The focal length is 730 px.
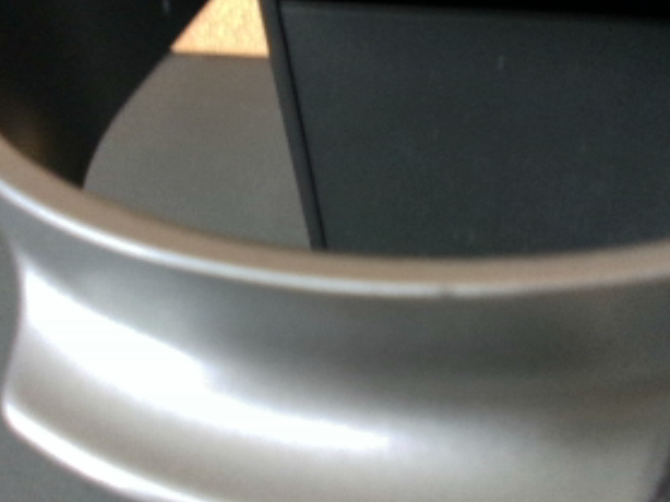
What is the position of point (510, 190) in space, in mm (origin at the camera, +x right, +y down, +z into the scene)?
(47, -16, 198)

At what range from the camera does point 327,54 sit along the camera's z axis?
185 mm

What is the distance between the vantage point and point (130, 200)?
47.4cm

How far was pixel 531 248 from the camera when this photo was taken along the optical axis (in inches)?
8.31

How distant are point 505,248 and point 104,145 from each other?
1.243 ft

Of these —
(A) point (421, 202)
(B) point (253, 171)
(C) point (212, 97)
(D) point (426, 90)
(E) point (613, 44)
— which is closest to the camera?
(E) point (613, 44)

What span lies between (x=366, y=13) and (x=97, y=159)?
0.375 meters

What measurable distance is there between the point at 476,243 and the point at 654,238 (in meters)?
0.048

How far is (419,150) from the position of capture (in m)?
0.197

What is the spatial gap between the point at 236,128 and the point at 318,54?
1.126ft

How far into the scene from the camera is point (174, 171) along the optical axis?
492 millimetres

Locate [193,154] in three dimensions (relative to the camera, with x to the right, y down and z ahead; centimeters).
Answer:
(-9.7, -6.6, 50.3)

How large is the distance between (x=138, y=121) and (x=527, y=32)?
1.372 ft

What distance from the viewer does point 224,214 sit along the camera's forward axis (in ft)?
1.511

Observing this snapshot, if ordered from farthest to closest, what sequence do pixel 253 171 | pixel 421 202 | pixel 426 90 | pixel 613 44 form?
pixel 253 171 > pixel 421 202 > pixel 426 90 > pixel 613 44

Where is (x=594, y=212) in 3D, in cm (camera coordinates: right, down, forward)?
(6.9, -1.0, 19.4)

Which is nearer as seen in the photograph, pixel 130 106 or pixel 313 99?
pixel 313 99

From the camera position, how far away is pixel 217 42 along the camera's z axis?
58.6 centimetres

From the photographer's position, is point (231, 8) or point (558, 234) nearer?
point (558, 234)

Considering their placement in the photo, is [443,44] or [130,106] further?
[130,106]

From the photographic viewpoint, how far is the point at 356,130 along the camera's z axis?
0.652ft

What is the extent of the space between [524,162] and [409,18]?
0.158 feet

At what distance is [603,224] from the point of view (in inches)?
7.74
